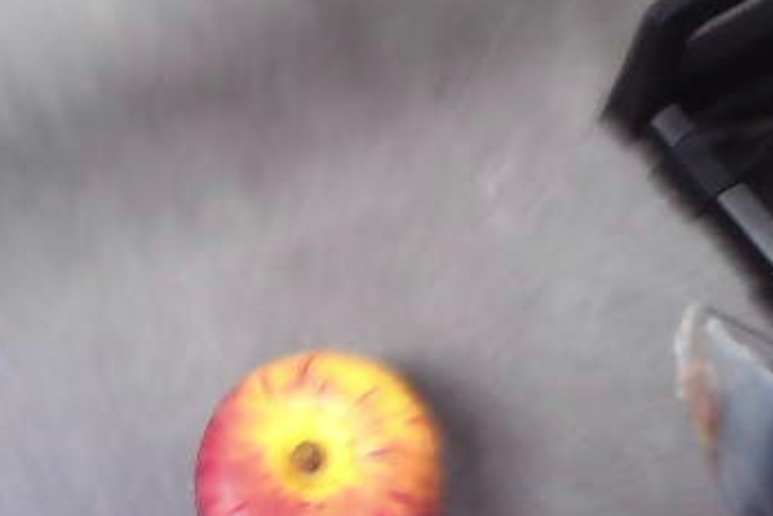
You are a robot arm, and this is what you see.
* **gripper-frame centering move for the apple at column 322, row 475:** left 0.6 centimetres, down 10.6 centimetres
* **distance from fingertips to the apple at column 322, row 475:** 14.5 centimetres
